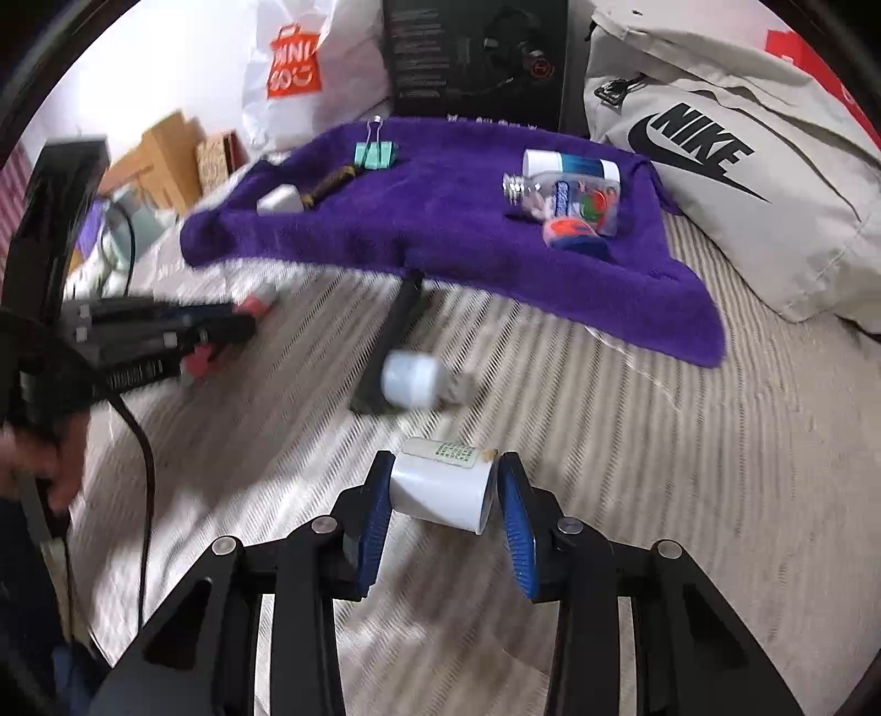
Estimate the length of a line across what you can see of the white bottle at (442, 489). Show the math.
Actual size ≈ 2.7 cm
Endpoints: (435, 523), (452, 441)
Apparent size = √((452 − 435)² + (523 − 441)²) = 84 px
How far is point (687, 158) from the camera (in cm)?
18.2
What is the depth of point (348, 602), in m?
0.105
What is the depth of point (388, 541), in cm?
11.9
